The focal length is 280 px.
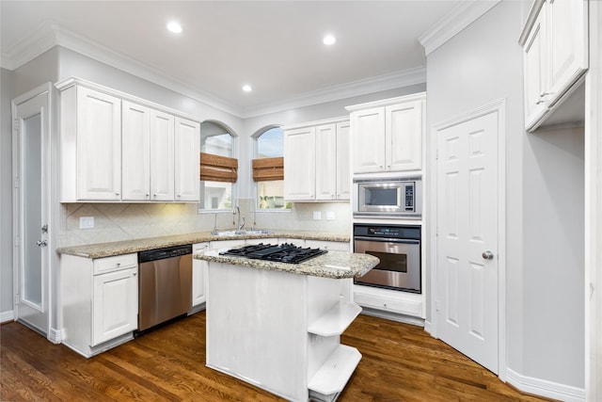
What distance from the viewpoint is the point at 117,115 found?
2902 mm

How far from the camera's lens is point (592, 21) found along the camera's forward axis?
39.2 inches

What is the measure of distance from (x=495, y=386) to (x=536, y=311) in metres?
0.65

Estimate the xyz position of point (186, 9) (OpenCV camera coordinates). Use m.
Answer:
(-1.00, -1.67, 2.47)

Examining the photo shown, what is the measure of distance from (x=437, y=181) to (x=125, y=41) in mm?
3535

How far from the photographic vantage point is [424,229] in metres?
3.06

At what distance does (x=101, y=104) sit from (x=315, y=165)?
2566 millimetres

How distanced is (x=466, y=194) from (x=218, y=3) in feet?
8.94

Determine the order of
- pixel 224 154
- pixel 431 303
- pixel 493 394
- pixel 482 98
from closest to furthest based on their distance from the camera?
pixel 493 394, pixel 482 98, pixel 431 303, pixel 224 154

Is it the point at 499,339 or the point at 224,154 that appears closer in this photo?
the point at 499,339

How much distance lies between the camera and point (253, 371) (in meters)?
2.10

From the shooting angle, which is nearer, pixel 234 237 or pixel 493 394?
pixel 493 394

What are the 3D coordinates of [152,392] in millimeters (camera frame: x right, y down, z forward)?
(-1072, 1382, 2041)

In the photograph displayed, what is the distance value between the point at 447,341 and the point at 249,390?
193 centimetres

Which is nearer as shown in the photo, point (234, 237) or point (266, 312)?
point (266, 312)

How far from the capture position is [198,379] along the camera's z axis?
2.19m

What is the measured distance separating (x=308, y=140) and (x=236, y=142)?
5.28 feet

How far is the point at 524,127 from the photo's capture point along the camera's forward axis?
203 cm

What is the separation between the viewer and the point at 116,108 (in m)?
2.89

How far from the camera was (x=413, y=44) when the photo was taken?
10.1 feet

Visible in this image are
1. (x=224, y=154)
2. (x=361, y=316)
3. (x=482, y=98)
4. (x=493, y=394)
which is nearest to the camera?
(x=493, y=394)

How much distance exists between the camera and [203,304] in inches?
148

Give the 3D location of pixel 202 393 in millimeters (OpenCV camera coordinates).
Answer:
(-709, 1384, 2033)
